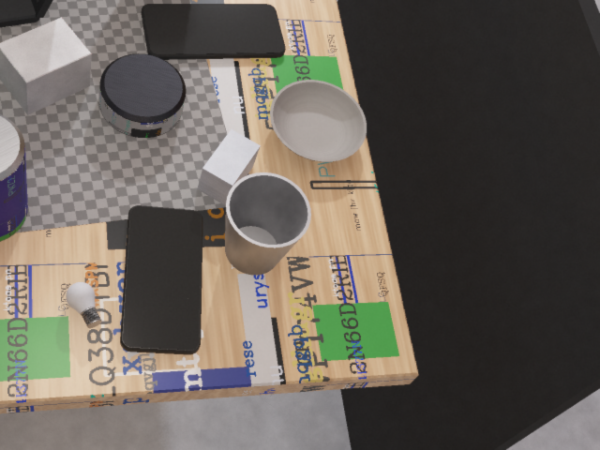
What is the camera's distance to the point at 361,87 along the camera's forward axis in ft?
5.25

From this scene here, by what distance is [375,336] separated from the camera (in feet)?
2.85

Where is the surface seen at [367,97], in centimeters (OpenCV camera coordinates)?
(11.6, -21.9, 157.4)

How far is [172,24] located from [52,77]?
0.17m

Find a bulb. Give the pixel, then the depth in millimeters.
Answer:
[83, 303], 794 millimeters

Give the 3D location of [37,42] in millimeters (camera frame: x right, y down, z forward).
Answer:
(-253, -176, 877)

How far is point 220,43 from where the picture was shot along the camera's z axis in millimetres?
988

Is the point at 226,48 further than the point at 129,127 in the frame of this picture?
Yes

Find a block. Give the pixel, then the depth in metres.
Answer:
[228,166], 0.876 metres

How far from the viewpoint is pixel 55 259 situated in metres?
0.83

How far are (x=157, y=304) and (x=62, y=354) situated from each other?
0.306ft

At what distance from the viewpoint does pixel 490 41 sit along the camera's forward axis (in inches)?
44.87

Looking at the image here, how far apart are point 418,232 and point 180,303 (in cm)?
61.6

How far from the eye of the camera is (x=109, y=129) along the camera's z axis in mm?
911

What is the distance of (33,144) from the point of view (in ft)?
2.90

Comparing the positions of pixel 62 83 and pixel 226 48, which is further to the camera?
pixel 226 48

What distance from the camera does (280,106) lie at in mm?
960

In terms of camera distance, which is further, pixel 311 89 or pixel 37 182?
pixel 311 89

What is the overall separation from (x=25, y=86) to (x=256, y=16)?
0.928ft
